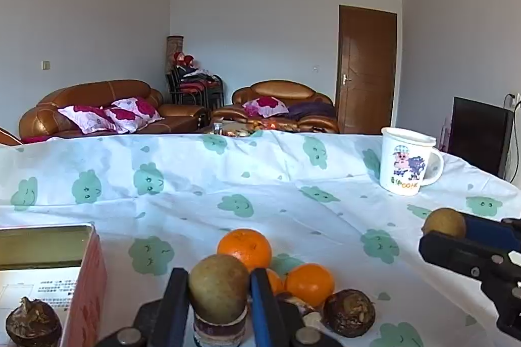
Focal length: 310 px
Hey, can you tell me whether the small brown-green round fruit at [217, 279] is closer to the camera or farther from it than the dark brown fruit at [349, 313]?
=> Closer
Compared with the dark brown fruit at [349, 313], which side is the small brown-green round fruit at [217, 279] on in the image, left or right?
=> Left
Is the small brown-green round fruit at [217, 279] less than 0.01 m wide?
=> No
